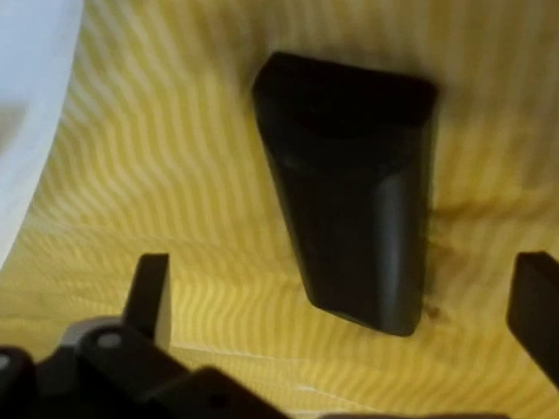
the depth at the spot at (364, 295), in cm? 27.3
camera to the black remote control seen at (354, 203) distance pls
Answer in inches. 8.2
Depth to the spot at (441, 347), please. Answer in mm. 317
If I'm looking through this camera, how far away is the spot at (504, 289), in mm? 250
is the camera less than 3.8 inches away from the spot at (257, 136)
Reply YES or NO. NO
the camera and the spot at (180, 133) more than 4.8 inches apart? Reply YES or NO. YES
